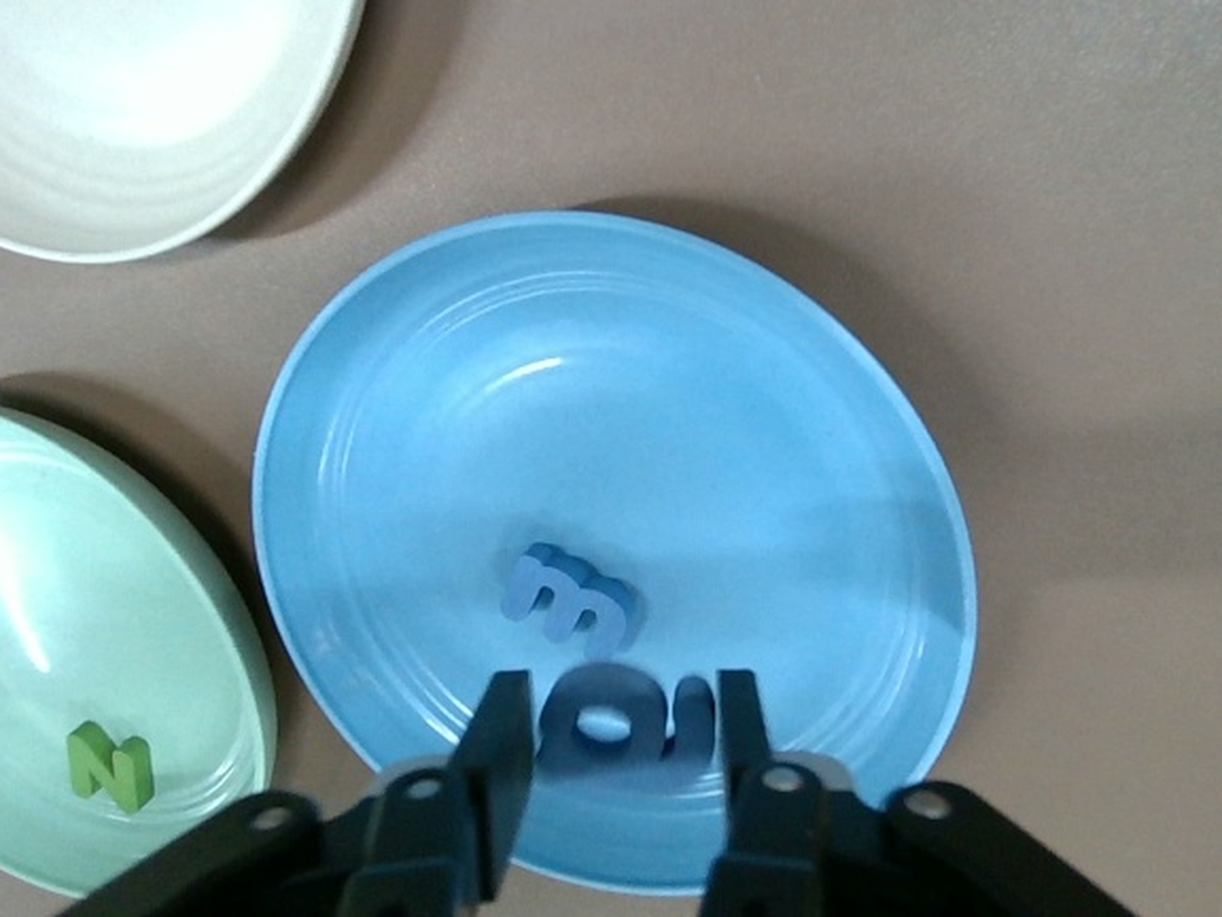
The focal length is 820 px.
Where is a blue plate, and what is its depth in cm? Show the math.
Location: (595, 385)
Opposite edges: (255, 474), (964, 523)
Size in pixels = √((964 - 255)² + (523 - 474)²) = 711 px
Actual size ≈ 18.5 cm
Distance from the camera = focal length × actual size / size in pixels = 820 × 18.5 / 711 = 21.3 cm
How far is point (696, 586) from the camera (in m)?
0.226
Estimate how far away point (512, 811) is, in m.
0.138
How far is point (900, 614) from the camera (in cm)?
20.7
